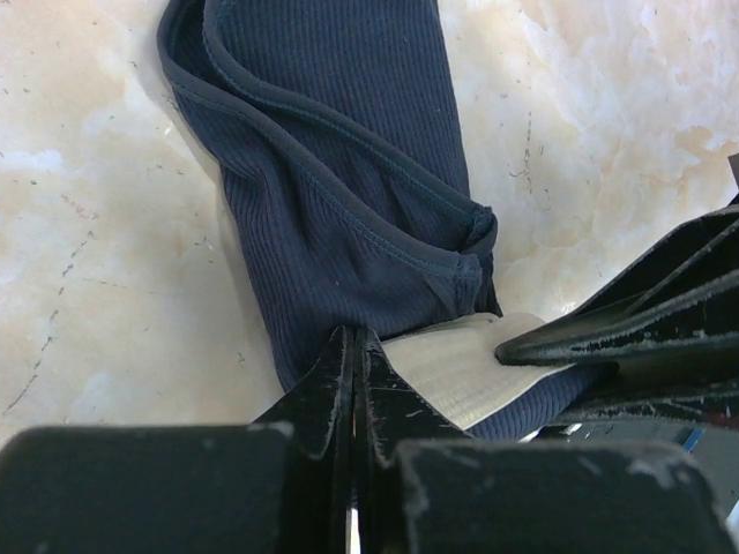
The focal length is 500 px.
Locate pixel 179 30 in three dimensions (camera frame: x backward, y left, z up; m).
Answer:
(-0.136, 0.053, 0.069)

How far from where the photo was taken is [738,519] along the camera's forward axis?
0.887 ft

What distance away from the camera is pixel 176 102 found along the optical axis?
13.8 cm

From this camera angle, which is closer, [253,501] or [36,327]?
[253,501]

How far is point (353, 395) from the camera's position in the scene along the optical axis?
94 millimetres

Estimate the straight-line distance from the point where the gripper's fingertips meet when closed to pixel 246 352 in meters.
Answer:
0.03

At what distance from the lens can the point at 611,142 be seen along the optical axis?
22.1 centimetres

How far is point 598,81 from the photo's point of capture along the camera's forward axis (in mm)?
216

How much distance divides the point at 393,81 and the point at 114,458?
15.3 centimetres

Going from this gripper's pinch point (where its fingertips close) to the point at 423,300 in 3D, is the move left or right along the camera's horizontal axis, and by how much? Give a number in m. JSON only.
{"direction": "right", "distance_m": 0.021}

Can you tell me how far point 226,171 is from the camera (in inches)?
5.66

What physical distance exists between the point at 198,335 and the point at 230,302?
1.3cm

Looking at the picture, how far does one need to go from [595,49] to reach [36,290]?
22.7 cm

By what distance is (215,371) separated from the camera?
0.481 feet

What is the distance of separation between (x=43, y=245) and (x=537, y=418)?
142mm

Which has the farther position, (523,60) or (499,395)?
(523,60)

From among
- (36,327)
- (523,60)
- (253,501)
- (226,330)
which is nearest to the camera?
(253,501)

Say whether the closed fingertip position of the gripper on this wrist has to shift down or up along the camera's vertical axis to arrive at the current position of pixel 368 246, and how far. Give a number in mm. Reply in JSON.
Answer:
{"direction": "up", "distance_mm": 29}

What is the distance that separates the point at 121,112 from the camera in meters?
0.13

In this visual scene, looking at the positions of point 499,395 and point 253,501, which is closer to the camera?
point 253,501

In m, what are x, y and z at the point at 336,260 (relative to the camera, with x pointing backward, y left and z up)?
(-0.148, 0.010, 0.005)

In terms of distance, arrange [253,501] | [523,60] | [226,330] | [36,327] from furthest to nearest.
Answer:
[523,60] > [226,330] > [36,327] > [253,501]

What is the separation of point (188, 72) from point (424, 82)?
0.07 m

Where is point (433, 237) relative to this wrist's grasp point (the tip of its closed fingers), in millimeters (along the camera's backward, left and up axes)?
(-16, -25, 32)

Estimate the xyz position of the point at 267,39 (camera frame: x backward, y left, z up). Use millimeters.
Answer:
(-148, 31, 71)

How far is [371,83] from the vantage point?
0.16 m

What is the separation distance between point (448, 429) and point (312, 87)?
0.12m
